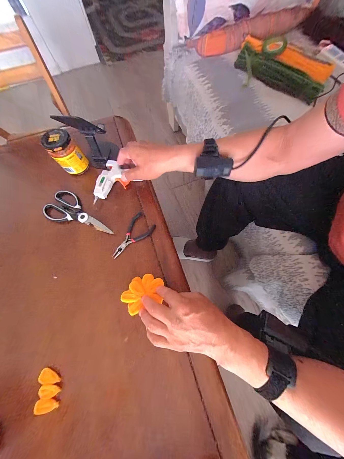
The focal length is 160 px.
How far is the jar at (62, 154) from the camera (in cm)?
41.3
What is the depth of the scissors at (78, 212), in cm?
41.0
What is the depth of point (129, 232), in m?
0.383
